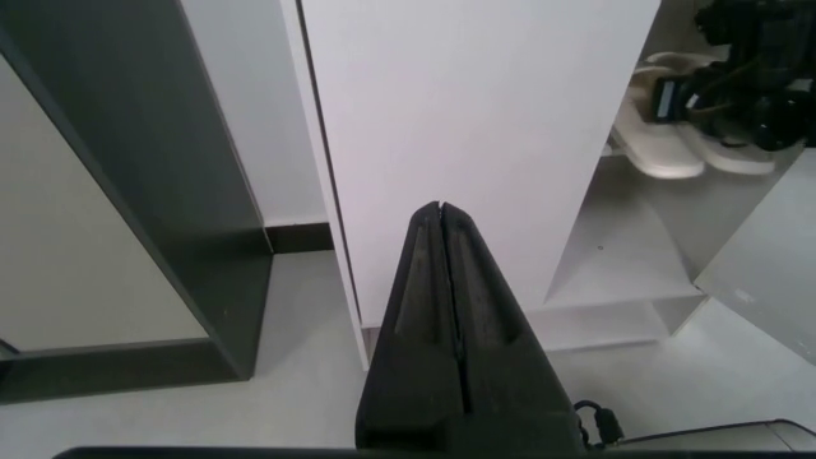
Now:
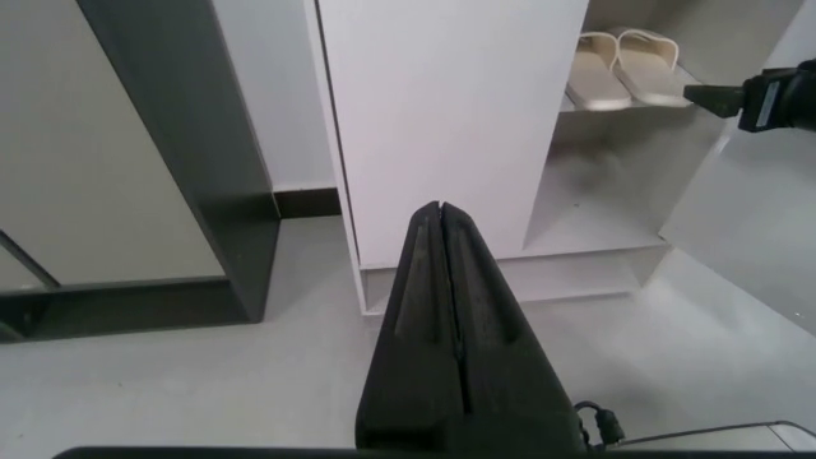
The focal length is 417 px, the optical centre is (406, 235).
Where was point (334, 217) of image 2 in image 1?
[331, 253]
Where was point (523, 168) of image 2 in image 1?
[551, 226]
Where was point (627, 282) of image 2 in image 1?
[655, 330]
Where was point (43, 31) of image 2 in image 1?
out of view
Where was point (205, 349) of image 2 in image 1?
[190, 412]
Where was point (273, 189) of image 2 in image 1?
[264, 224]
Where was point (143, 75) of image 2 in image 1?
[99, 132]
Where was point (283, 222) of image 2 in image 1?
[276, 258]
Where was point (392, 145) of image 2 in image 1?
[400, 206]
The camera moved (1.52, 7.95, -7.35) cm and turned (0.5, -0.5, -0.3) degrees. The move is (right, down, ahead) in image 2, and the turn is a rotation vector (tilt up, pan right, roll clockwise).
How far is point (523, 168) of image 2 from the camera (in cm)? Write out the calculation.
Same point in image 1: (551, 226)
Lens distortion: small
With the camera's turn undone = (551, 226) rotated by (-0.5, 0.5, 0.3) degrees = (555, 230)
Shift in y = 230 - 168 = 62 px
Pixels from centre = 230 - 235 = -5 px
Depth = (focal length × move down - pixels from centre × move ahead) / shift = (417 × 7.95 - (-5) × (-7.35)) / 62 = (3315.15 - 36.75) / 62 = 3278.4 / 62 = 52.9 cm
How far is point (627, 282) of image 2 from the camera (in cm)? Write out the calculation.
Same point in image 1: (655, 330)
Lens distortion: small
With the camera's turn undone = (655, 330) rotated by (-0.5, 0.5, 0.3) degrees = (660, 336)
Shift in y = 336 - 282 = 54 px
Pixels from centre = 336 - 235 = 101 px
Depth = (focal length × move down - pixels from centre × move ahead) / shift = (417 × 7.95 - 101 × (-7.35)) / 54 = (3315.15 - (-742.35)) / 54 = 4057.5 / 54 = 75.1 cm
